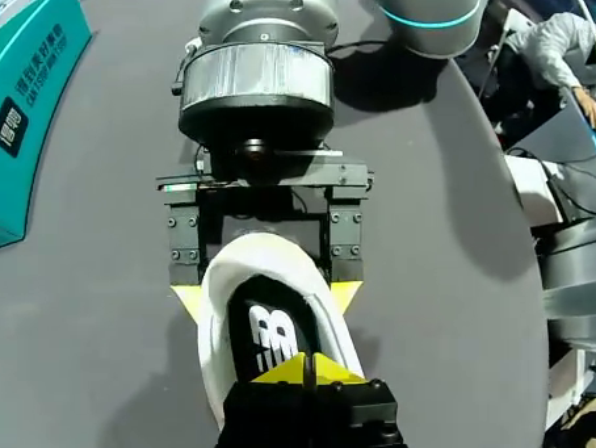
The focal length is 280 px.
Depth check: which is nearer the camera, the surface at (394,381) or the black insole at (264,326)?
the black insole at (264,326)
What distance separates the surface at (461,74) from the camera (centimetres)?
around 34.7cm
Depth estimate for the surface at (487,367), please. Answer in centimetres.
around 21.2cm
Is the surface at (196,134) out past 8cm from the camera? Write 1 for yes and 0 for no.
1
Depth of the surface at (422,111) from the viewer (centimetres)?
around 30.0cm
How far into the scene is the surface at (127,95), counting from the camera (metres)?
around 0.261m
